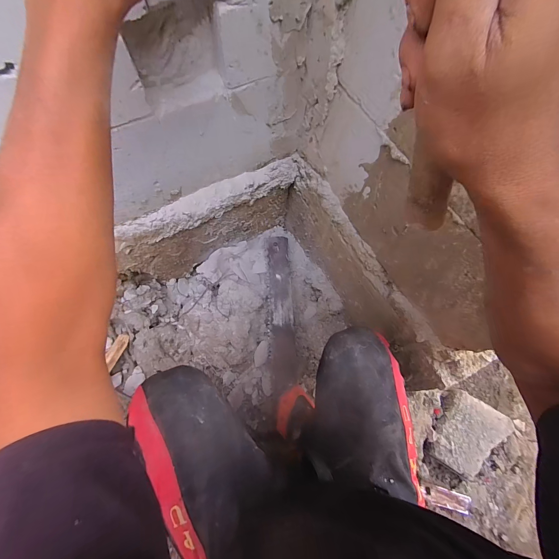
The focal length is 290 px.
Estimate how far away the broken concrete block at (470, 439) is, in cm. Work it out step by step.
Edges: (440, 397), (507, 439)
Physical size ≈ 21.2 cm
Size in the image = √((507 - 440)² + (439 - 397)²) = 79 px
Distance from the camera = focal length × physical size / size in the image = 290 × 21.2 / 79 = 77.8 cm
